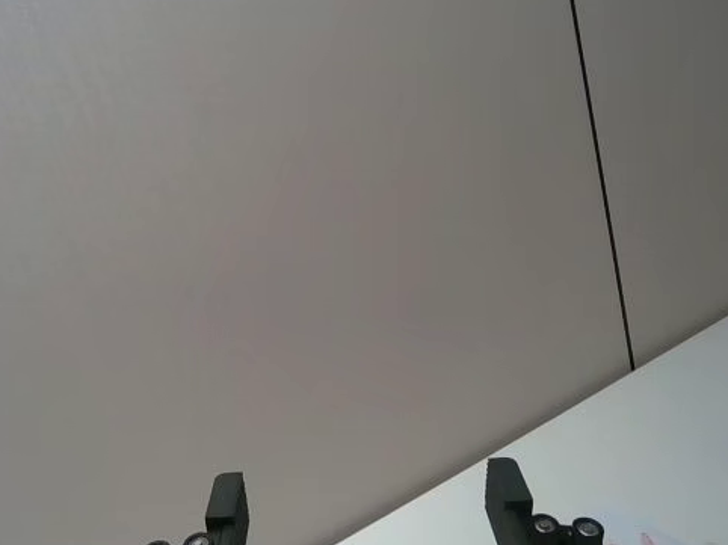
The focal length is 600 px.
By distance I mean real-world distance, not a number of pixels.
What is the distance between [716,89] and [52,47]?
0.54m

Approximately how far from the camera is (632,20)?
0.50 m

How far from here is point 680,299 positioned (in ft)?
1.90

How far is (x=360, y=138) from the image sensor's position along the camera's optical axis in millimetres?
413

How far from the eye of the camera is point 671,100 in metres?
0.53

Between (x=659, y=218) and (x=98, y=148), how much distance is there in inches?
18.53

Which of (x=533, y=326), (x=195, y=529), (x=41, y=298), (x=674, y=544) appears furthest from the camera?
(x=533, y=326)

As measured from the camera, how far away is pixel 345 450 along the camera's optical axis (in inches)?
17.47

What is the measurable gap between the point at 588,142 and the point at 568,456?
25.3cm

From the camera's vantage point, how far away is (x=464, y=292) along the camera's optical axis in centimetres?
47.1

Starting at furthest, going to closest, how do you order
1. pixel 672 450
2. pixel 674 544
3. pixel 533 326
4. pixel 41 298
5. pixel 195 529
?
pixel 533 326 > pixel 672 450 > pixel 195 529 > pixel 674 544 > pixel 41 298

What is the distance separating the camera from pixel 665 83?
1.720 ft

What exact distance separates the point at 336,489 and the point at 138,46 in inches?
13.08

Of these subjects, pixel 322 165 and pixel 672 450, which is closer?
pixel 322 165

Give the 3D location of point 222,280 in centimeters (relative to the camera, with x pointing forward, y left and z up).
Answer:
(38.6, 9.2, -0.5)

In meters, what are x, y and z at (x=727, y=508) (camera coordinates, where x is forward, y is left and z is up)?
(0.379, -0.228, -0.148)

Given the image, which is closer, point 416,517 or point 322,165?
point 322,165

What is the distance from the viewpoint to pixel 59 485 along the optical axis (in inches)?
14.14

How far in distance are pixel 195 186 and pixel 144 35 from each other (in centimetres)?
9.2

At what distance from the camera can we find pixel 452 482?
18.60 inches

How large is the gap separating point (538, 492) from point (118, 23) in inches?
16.33

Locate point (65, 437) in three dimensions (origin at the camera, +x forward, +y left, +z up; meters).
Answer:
(0.357, 0.185, -0.102)
